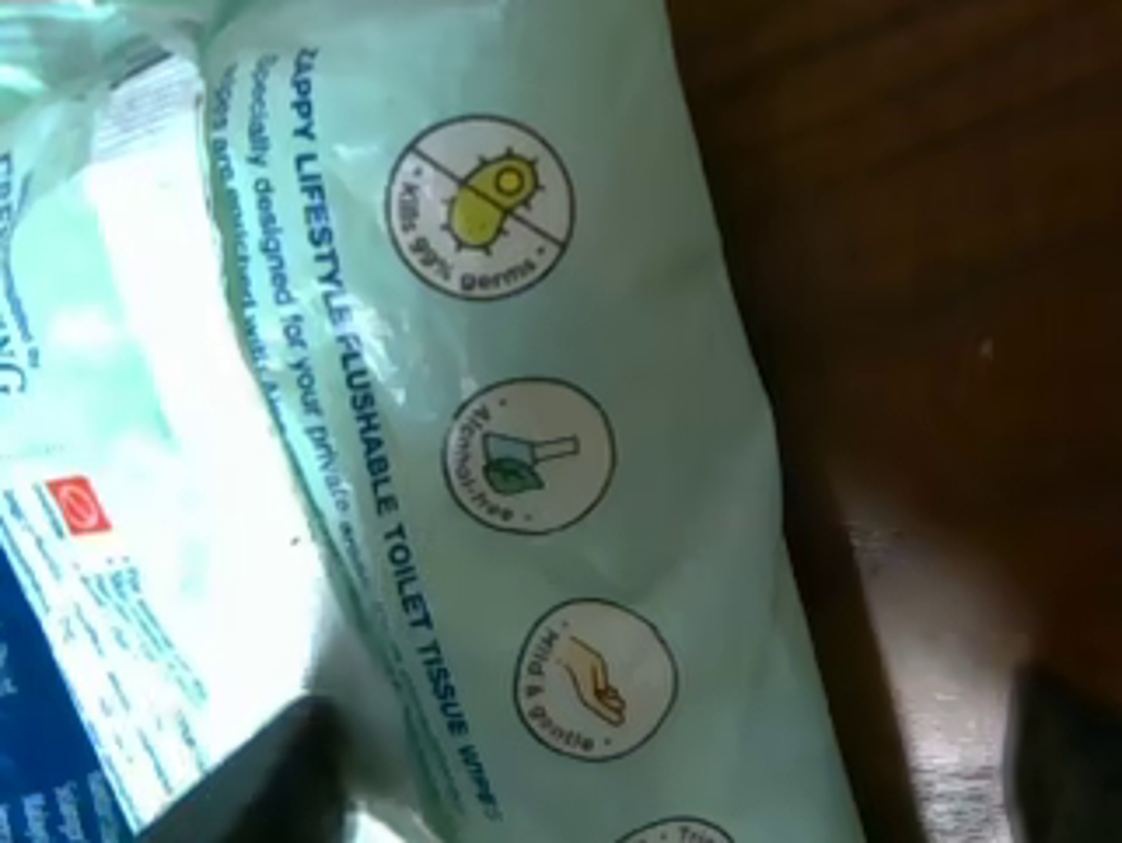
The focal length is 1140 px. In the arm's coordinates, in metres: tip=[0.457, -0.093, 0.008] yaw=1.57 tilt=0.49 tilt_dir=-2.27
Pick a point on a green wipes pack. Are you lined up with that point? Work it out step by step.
Green wipes pack: pixel (379, 369)
Where the gripper would land: (644, 779)
Gap right in the image ≈ -0.014 m
Gap up in the image ≈ 0.036 m
Image right, in the arm's axes = (cos(yaw), sin(yaw)) = (cos(1.57), sin(1.57)) = (0.001, 1.000)
Image up, in the arm's axes = (-sin(yaw), cos(yaw)) = (-1.000, 0.001)
Move = gap right × image right + gap up × image up = -0.014 × (0.001, 1.000) + 0.036 × (-1.000, 0.001) = (-0.036, -0.014) m
Goal = tip + move = (0.457, -0.093) + (-0.036, -0.014) = (0.421, -0.107) m
Length of the move = √((-0.036)² + (-0.014)²) = 0.039 m
Lined up (within 0.02 m)? 0.039 ≥ 0.02, so no
